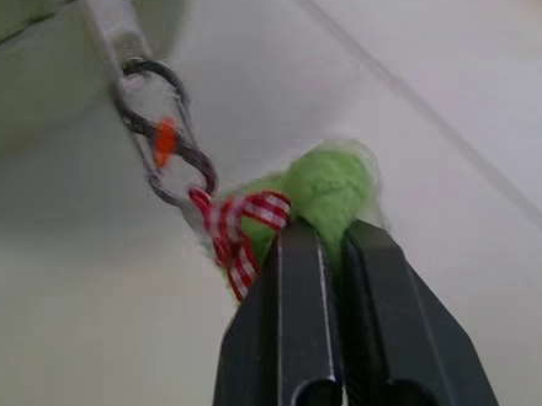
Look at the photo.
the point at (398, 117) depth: 9.5 inches
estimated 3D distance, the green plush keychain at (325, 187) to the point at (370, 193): 0.5 inches
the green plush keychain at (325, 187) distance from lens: 3.7 inches
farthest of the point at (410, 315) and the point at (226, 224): the point at (226, 224)
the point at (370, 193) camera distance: 3.9 inches
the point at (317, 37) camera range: 9.6 inches
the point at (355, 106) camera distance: 9.2 inches
